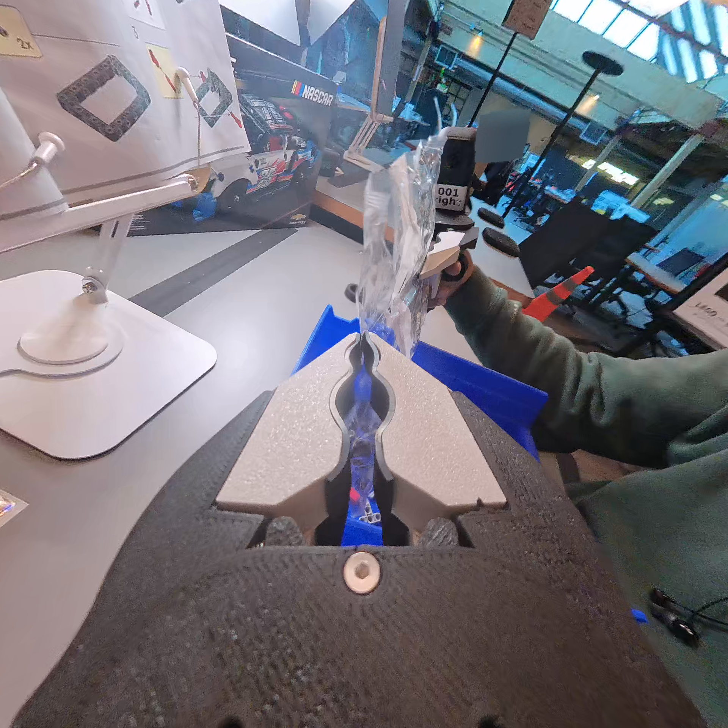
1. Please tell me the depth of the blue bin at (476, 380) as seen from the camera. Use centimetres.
That's 35.9 centimetres.
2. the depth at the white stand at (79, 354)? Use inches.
About 11.2 inches from the camera.
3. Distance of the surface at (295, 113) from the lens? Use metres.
I'd say 0.521 metres.
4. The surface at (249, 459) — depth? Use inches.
I'd say 2.9 inches.
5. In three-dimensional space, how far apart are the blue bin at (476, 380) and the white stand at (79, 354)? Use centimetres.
Around 40.6 centimetres.
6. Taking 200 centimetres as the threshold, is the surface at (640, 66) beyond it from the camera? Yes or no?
yes
